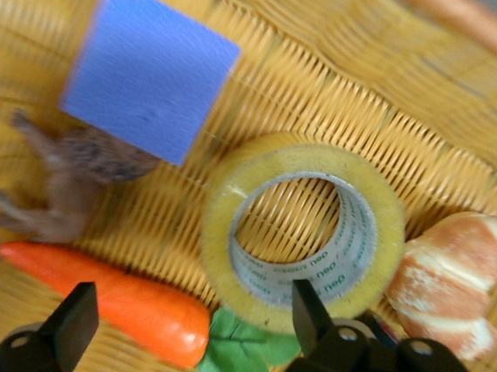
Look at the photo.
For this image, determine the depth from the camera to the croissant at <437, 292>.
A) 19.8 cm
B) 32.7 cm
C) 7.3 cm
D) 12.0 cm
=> A
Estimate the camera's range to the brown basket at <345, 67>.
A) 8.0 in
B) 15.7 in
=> A
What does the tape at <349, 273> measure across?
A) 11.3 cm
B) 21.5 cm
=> A
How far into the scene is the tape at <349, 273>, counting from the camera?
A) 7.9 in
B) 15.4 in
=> A
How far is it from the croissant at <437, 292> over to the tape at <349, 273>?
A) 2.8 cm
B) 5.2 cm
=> B
